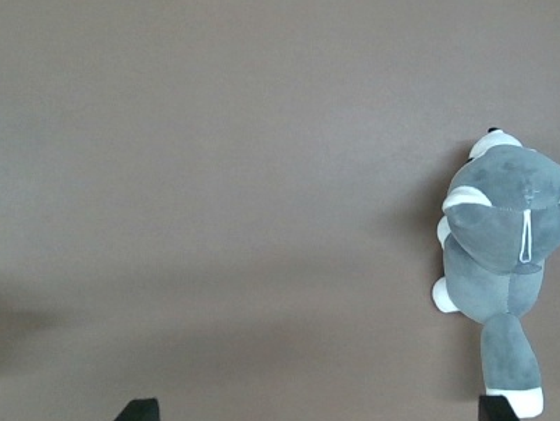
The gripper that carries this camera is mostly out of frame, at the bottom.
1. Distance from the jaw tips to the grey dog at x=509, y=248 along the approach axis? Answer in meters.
0.306 meters
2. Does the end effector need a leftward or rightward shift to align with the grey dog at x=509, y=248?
right
